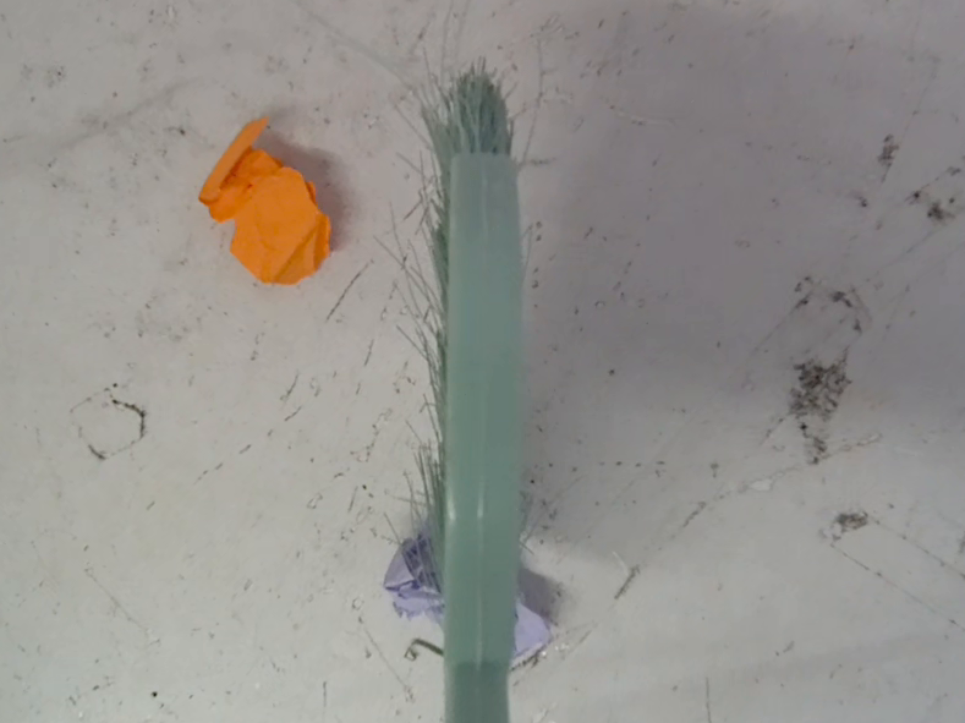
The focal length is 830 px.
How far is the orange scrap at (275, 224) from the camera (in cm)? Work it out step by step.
Actual size: about 4.4 cm
Edges: (226, 152), (309, 273)
Size in pixels = sqrt((309 - 226)^2 + (273 - 152)^2) = 147 px
Distance from the camera = focal length * actual size / size in pixels = 830 * 4.4 / 147 = 24.8 cm
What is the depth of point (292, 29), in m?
0.263
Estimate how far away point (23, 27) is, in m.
0.273
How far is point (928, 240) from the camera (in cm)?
23.8
